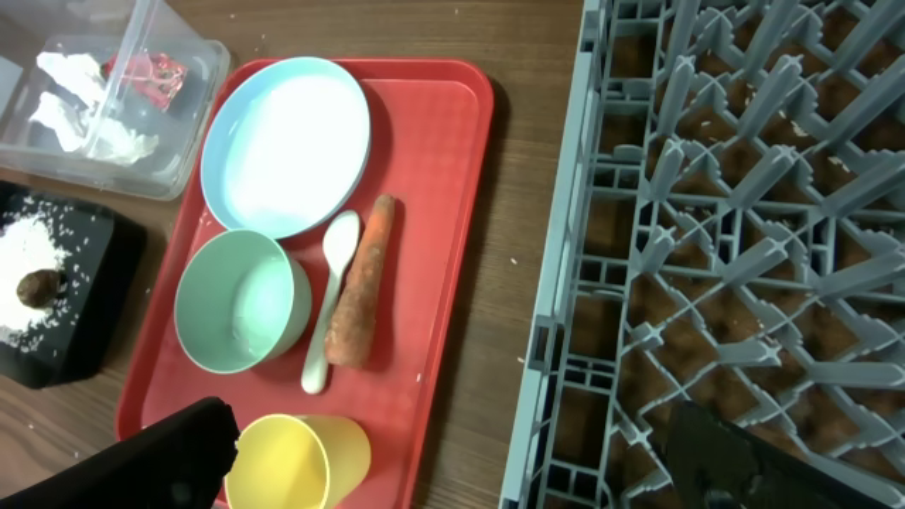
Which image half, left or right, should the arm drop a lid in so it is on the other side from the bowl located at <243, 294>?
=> right
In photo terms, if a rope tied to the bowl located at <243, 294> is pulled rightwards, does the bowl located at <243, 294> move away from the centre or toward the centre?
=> toward the centre
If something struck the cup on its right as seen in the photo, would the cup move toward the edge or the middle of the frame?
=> the edge
